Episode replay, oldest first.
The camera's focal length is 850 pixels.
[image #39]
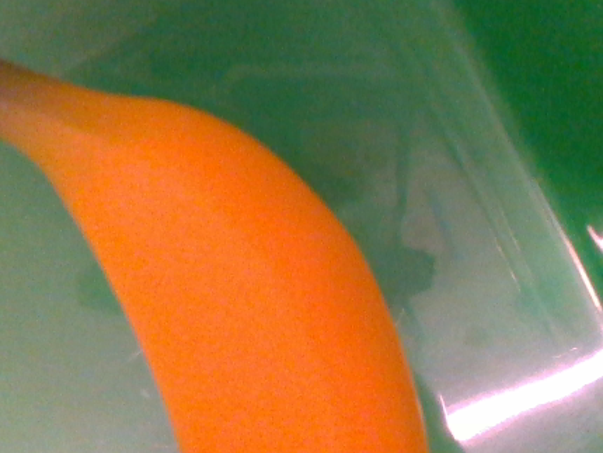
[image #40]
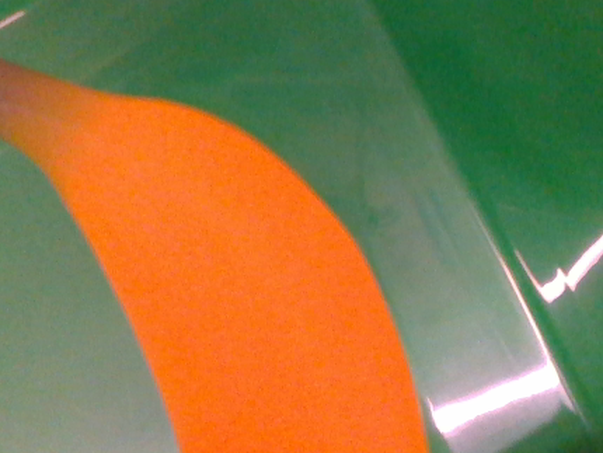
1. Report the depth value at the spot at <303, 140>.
0.257 m.
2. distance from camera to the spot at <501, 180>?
0.244 m.
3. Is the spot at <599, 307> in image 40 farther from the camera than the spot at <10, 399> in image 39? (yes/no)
Yes.
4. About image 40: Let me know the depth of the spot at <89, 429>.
0.265 m.
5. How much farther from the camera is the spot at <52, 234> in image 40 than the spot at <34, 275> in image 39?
0.070 m.
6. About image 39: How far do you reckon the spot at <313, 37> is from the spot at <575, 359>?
0.097 m.
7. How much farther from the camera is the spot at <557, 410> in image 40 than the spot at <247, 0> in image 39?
0.102 m.
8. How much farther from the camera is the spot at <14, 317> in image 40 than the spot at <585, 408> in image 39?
0.053 m.
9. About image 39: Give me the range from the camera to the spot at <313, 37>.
0.182 m.
